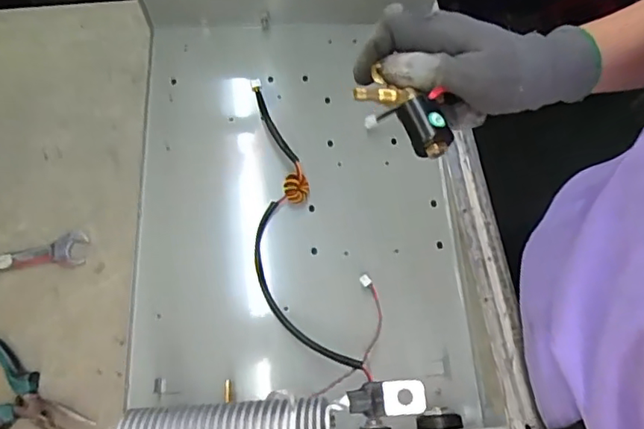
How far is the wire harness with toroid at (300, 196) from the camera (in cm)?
56.4
